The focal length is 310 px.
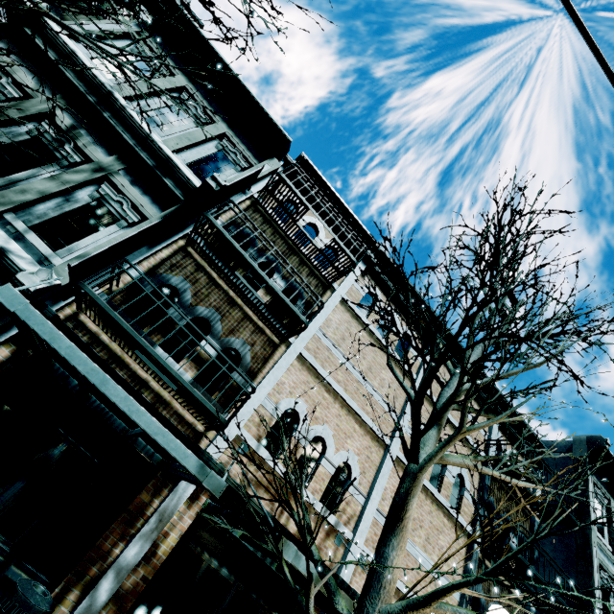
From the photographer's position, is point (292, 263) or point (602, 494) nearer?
point (292, 263)

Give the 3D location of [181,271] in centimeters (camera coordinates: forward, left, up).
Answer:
(705, 287, 80)

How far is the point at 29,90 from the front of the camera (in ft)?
20.7

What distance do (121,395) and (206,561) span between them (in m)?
4.46

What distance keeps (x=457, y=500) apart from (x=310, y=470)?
5597 millimetres

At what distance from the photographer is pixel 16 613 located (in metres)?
3.66

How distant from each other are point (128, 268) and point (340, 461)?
6601mm

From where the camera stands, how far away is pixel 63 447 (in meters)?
5.06

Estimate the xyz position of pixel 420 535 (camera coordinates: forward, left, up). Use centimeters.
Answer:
(821, -304, -612)

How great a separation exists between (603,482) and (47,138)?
864 inches

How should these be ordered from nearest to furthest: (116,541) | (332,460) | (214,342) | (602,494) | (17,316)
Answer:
(17,316)
(116,541)
(214,342)
(332,460)
(602,494)

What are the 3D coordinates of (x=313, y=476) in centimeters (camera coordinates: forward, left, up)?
(715, -15, -394)

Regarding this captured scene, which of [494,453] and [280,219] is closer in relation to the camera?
[280,219]

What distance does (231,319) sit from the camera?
7.32m

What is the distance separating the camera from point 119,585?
467cm

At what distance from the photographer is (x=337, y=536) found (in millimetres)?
6930

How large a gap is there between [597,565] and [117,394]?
1598 cm

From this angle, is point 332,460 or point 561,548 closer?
point 332,460

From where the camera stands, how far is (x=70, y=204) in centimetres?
612

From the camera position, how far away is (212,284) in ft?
24.2

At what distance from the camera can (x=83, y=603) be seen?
441cm

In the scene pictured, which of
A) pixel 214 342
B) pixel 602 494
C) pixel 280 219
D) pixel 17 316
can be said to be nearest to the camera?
pixel 17 316

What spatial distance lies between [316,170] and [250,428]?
834 centimetres
